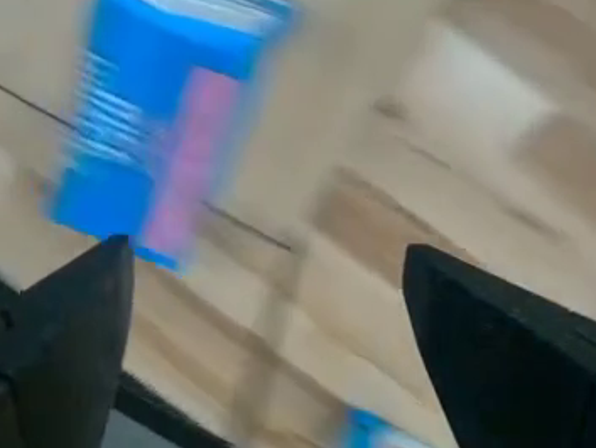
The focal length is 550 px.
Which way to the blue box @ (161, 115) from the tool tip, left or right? Left
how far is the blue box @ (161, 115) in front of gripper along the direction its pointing ~4.5 centimeters
